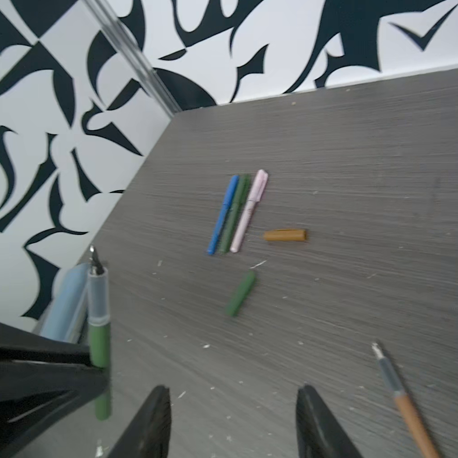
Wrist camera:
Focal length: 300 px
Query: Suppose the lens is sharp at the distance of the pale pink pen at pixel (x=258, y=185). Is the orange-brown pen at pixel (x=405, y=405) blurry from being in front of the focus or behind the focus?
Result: in front of the focus
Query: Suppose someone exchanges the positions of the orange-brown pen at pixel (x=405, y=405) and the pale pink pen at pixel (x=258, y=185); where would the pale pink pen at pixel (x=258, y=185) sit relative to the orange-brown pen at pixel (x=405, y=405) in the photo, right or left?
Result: right
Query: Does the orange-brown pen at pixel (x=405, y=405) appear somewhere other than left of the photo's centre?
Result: yes
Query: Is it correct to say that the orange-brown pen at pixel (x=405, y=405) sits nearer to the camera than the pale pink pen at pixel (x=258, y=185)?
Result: yes
